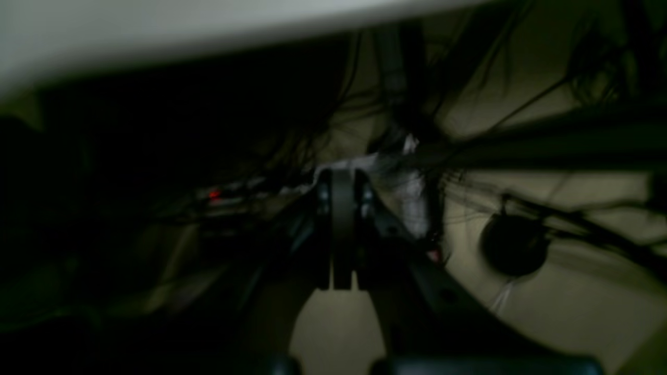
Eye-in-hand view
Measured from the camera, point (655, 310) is 40cm away.
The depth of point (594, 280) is 39cm.
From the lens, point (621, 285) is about 40cm away.
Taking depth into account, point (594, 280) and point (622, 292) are 5cm apart.
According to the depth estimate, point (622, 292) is 40cm from the camera.
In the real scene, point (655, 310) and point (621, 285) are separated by 7cm, point to point.
